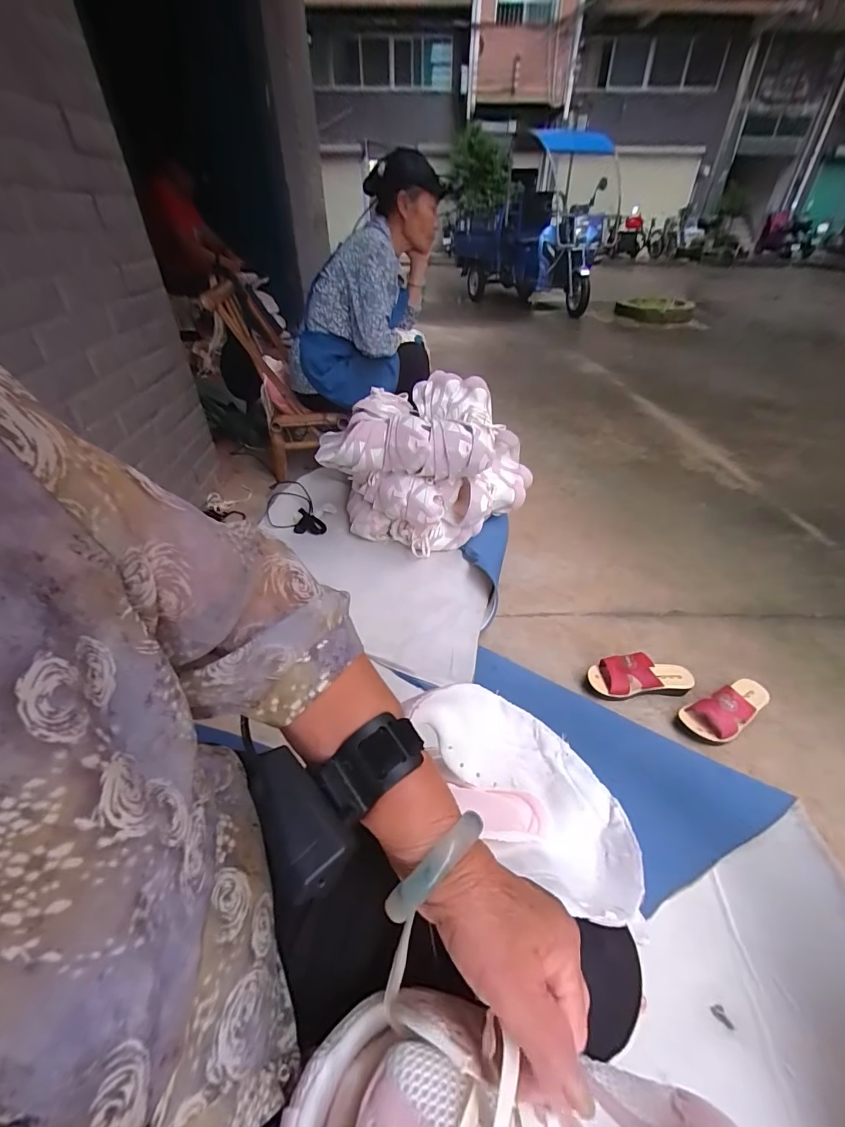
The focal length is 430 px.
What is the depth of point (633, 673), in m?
0.900
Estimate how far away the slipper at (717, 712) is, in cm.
89.1
